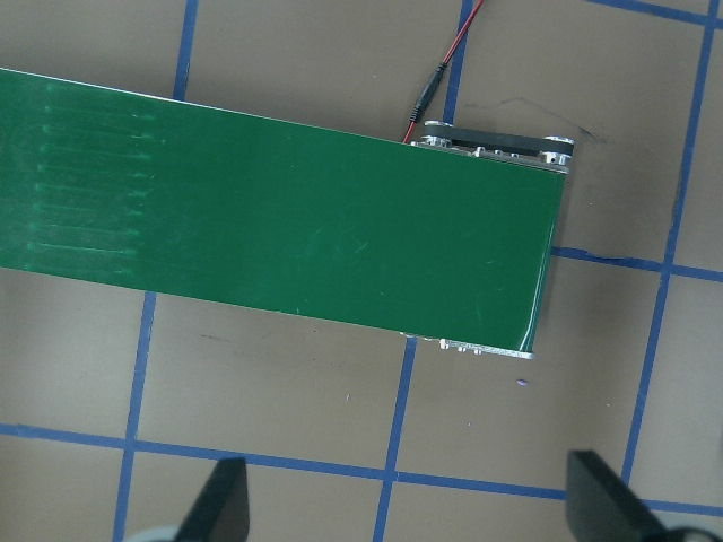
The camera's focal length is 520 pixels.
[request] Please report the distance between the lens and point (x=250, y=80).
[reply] 46.8 cm
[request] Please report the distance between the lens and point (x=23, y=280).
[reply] 46.8 cm
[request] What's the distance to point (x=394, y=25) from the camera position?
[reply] 47.4 cm
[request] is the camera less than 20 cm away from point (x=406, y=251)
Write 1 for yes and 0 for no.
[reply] 0
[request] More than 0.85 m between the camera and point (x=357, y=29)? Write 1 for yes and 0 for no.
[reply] 0
